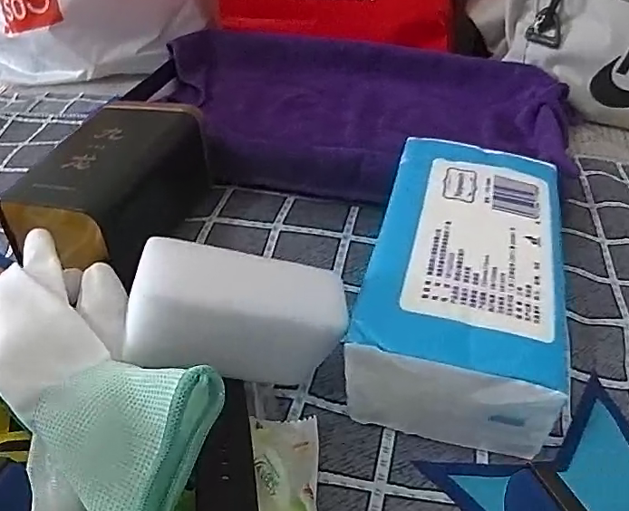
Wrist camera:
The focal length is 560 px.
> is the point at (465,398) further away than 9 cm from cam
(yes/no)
yes
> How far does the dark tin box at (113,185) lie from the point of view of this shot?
27.7 cm
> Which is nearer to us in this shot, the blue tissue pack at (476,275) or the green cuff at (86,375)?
the green cuff
